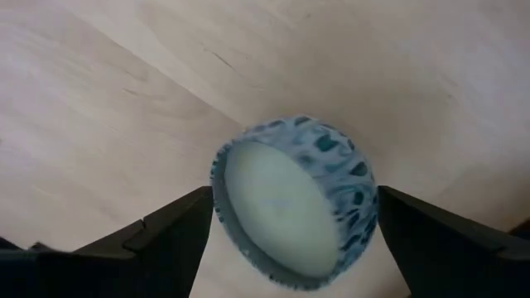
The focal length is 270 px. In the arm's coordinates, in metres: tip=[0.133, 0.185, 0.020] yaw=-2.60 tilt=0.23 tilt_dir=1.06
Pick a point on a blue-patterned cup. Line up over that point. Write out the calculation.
Blue-patterned cup: at (295, 206)
Going straight down, the gripper lands at: (292, 196)
Error right in the picture ≈ 0.002 m
Error up in the picture ≈ 0.001 m
Picture right, in the arm's axes = (cos(yaw), sin(yaw)) = (cos(-2.60), sin(-2.60)) = (-0.857, -0.516)
Picture up, in the arm's axes = (-sin(yaw), cos(yaw)) = (0.516, -0.857)
Move = error right * picture right + error up * picture up = 0.002 * (-0.857, -0.516) + 0.001 * (0.516, -0.857) = (-0.001, -0.002) m
Goal = tip + move = (0.133, 0.185) + (-0.001, -0.002) = (0.132, 0.183) m
Distance to move = sqrt((-0.001)^2 + (-0.002)^2) = 0.002 m
Lined up already (within 0.02 m)? 0.002 < 0.02, so yes
